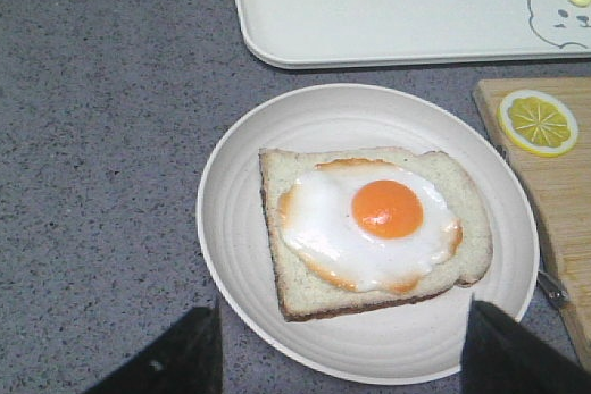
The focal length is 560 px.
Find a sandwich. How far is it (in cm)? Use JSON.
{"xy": [368, 229], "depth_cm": 31.3}
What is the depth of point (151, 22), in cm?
40.7
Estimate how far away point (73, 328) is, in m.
0.28
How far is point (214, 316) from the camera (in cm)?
10.4
